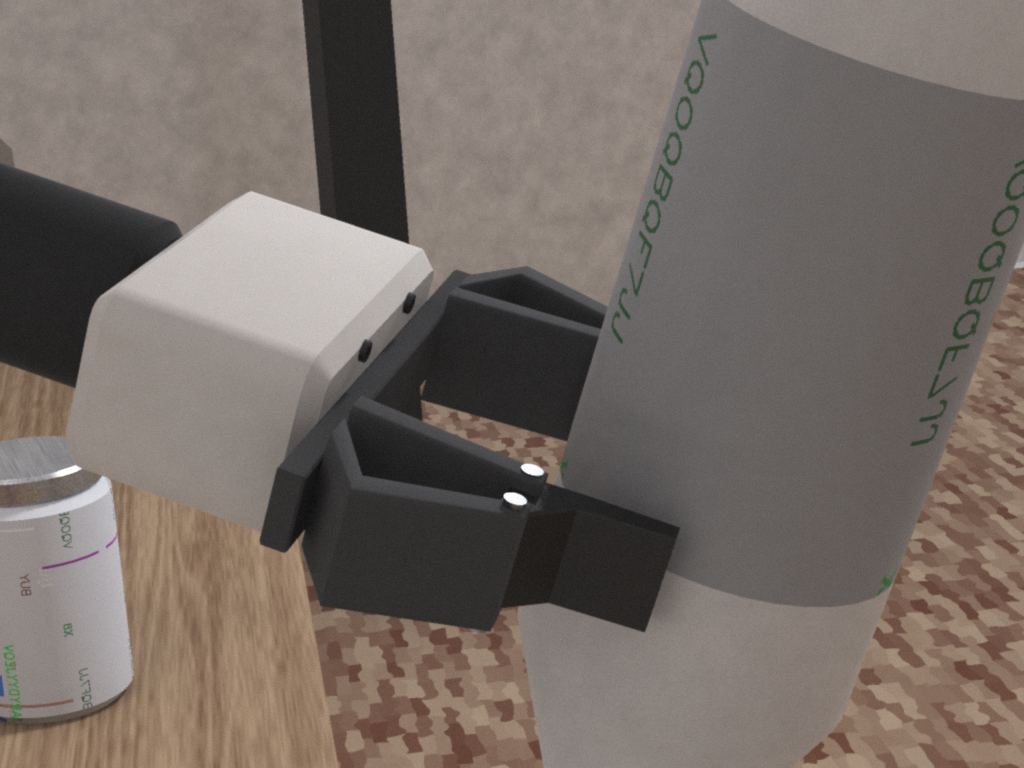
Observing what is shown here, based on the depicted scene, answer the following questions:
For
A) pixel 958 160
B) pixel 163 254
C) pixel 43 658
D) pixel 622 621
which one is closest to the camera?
pixel 958 160

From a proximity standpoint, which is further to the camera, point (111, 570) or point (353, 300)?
point (111, 570)

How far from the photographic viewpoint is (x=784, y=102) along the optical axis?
395 mm

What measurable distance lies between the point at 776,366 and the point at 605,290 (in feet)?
15.994

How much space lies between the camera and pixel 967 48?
1.260 feet

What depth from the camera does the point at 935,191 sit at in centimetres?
39.5

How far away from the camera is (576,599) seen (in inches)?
16.85

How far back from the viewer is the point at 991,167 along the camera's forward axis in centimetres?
39.7

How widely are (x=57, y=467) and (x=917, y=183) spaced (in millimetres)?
762

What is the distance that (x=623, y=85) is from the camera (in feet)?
16.988

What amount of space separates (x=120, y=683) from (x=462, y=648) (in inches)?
91.89

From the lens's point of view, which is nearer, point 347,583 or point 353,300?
point 347,583

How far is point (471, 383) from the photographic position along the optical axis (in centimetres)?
50.6

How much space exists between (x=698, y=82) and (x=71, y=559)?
73.9cm

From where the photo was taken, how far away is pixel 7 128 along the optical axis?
451.8cm

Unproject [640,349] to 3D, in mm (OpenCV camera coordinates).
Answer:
(26, -7, 427)

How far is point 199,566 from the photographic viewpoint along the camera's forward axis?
1326 mm

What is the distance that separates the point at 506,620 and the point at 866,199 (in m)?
3.180

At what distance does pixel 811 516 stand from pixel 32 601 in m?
0.733

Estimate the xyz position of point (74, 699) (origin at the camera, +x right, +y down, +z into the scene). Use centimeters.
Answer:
(-22.6, 16.3, 110.4)

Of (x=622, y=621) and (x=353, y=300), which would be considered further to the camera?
(x=353, y=300)

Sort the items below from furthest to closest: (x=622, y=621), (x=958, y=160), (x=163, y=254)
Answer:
1. (x=163, y=254)
2. (x=622, y=621)
3. (x=958, y=160)

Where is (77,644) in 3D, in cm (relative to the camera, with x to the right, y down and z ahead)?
(-22.3, 13.4, 109.9)
